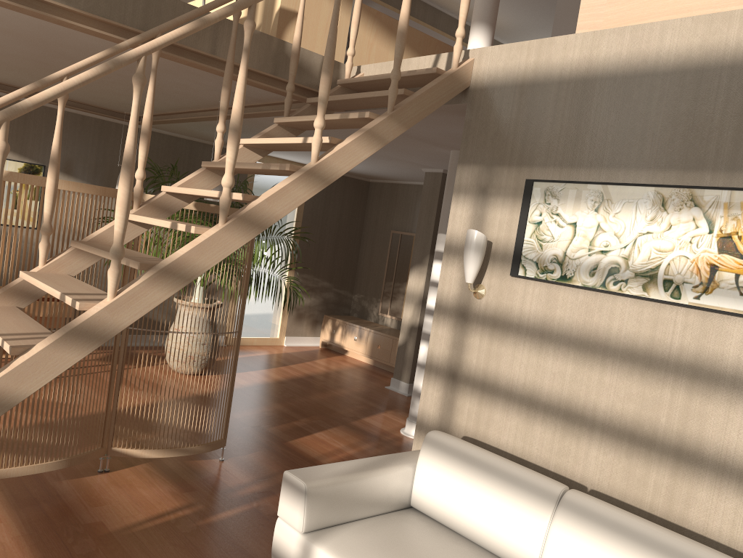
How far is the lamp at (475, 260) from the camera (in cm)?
333.3
